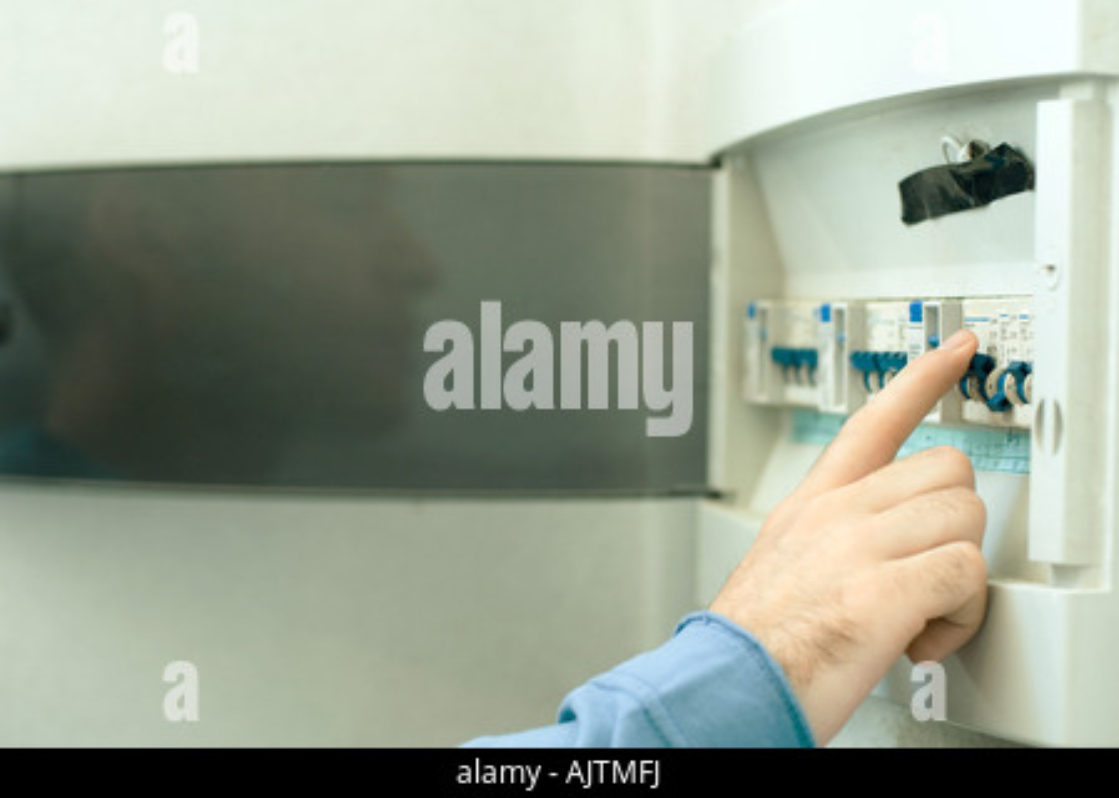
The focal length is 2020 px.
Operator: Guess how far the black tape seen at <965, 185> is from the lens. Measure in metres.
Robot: 0.990 m
